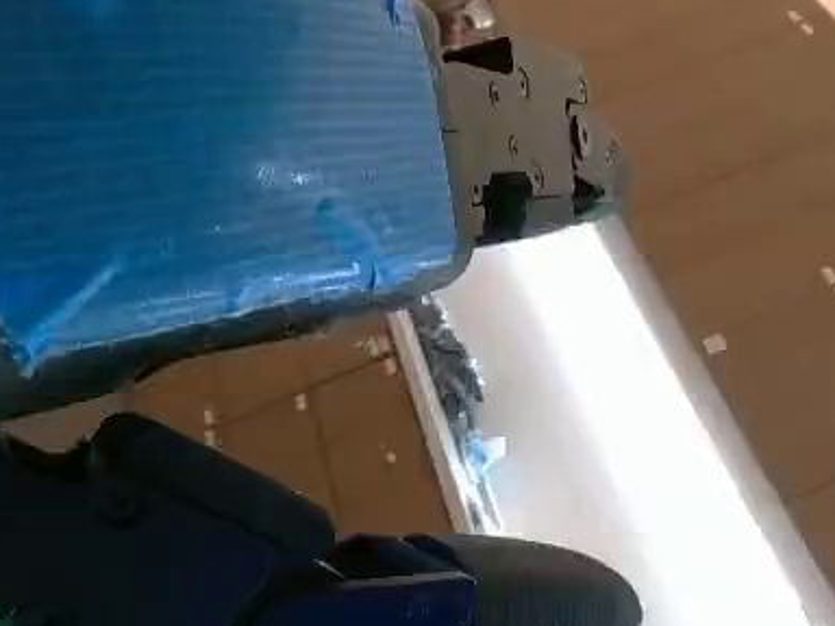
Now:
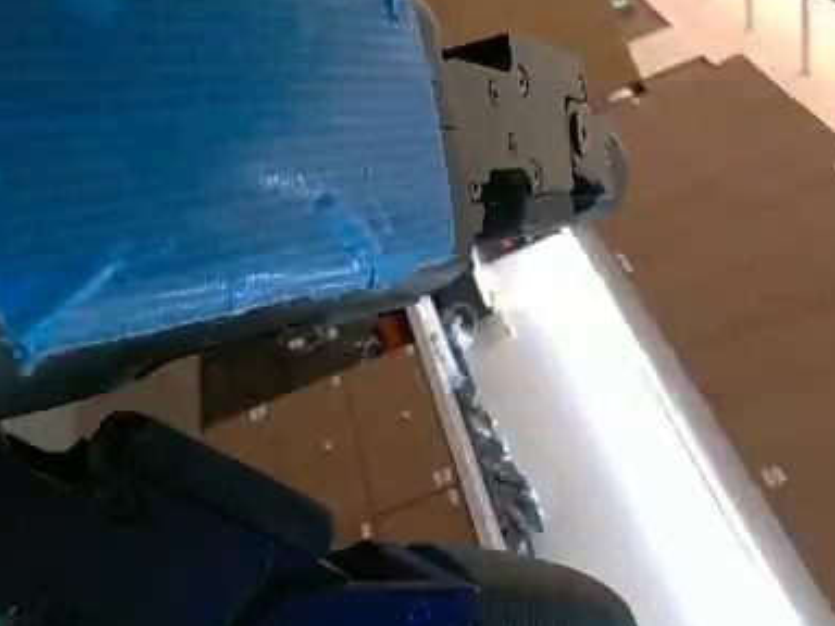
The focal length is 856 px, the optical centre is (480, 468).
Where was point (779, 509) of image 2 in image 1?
[717, 374]
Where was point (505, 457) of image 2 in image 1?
[444, 325]
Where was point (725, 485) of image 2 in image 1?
[664, 353]
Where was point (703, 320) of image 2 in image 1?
[648, 180]
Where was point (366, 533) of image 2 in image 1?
[300, 404]
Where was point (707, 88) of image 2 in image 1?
out of view
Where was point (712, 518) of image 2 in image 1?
[651, 386]
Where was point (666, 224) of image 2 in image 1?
[612, 75]
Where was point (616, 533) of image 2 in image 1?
[555, 402]
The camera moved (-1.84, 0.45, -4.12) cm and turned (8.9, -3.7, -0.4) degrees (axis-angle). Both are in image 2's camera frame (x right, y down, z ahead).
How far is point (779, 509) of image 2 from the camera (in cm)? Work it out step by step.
Match in image 1: (717, 374)
Lens distortion: small
Without the rotation = (717, 374) rotated by (-8.9, 3.7, 0.4) degrees = (777, 509)
Shift in x = 777 - 779 = -2 px, too small to triangulate
Estimated depth ≈ 207.0 cm
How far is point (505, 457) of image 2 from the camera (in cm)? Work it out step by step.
Match in image 1: (444, 325)
Lens distortion: small
Without the rotation = (444, 325) rotated by (-8.9, 3.7, 0.4) degrees = (500, 459)
Shift in x = 500 - 505 = -5 px, too small to triangulate
Estimated depth ≈ 264.7 cm
